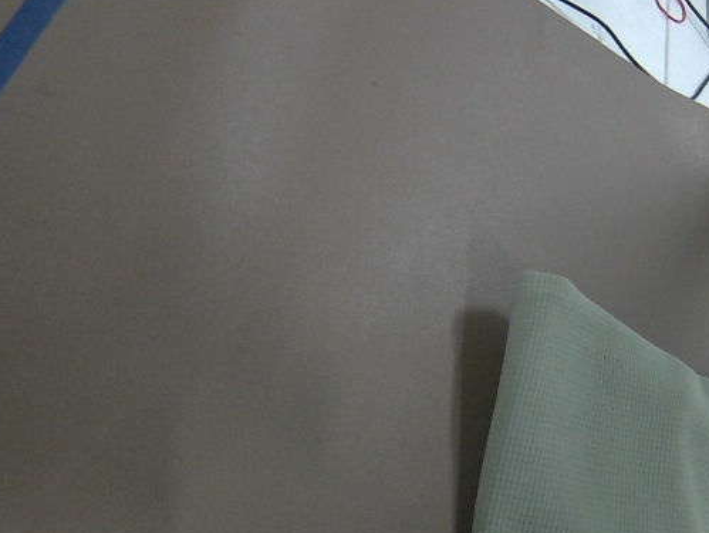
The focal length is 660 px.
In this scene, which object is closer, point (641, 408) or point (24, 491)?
point (24, 491)

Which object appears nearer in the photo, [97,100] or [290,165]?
[97,100]

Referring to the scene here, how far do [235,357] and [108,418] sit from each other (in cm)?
4.2

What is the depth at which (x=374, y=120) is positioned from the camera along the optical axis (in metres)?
0.281

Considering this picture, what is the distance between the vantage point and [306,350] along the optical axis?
23.1 cm

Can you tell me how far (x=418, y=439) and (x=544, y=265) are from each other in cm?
10.7

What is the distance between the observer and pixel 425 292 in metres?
0.262

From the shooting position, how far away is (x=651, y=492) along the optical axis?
0.274 m

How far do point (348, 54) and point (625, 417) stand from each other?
197mm

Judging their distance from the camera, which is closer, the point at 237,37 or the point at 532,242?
the point at 237,37

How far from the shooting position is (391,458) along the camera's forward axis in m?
0.230

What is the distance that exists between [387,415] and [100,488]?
0.314ft

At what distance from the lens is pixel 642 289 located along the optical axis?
32.0cm

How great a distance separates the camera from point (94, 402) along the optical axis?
0.643ft

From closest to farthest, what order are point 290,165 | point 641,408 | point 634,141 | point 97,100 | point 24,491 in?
point 24,491 → point 97,100 → point 290,165 → point 641,408 → point 634,141

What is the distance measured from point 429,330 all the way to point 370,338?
0.027 metres

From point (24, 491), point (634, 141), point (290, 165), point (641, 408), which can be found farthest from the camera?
point (634, 141)

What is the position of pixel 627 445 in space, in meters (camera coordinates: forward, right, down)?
(0.277, 0.117, 0.077)

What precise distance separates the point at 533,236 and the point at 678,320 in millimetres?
94

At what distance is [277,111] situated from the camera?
0.854 feet

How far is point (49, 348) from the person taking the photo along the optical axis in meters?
0.196

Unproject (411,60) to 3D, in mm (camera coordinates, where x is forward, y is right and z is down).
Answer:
(303, 26, -94)

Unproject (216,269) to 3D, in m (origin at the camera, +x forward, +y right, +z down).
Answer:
(0.227, -0.047, 0.001)
